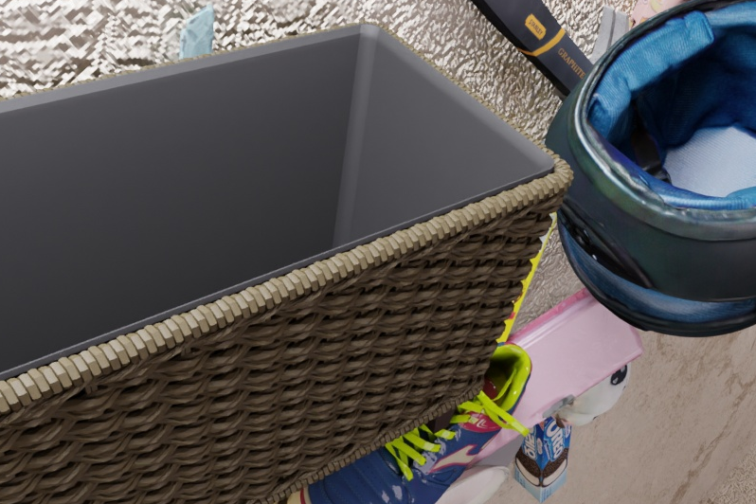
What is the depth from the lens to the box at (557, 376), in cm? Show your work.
Opposite edges: (476, 456), (641, 341)
Real size across the line of sight ≈ 19.5 cm
Size in pixels = √((641 − 476)² + (456 − 341)²) = 201 px
Focal length ≈ 870 px
Distance from the camera = focal length × real size ÷ size in pixels = 870 × 19.5 ÷ 201 = 84.4 cm
